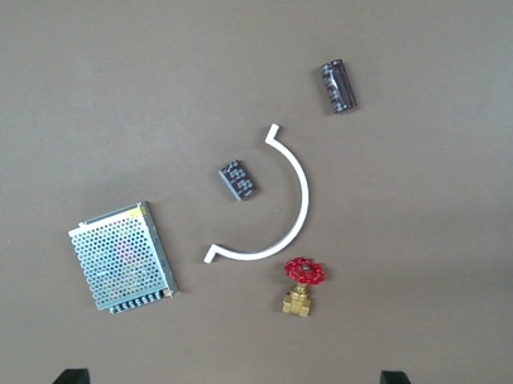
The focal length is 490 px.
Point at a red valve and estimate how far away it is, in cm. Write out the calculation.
Position in the image: (305, 270)
Edge pixels: (286, 271), (324, 271)
Apparent size = 324 − 286 = 38 px
True size ≈ 4.9 cm
Distance = focal length × true size ÷ apparent size = 490 × 4.9 ÷ 38 = 63.2 cm
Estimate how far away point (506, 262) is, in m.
0.642
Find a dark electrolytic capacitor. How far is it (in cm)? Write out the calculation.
Position in the image: (332, 71)
Edge pixels: (330, 62), (346, 112)
Apparent size = √((346 − 330)² + (112 − 62)²) = 52 px
True size ≈ 6.4 cm
Distance = focal length × true size ÷ apparent size = 490 × 6.4 ÷ 52 = 60.3 cm
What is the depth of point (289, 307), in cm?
64.0
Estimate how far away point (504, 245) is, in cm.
64.0
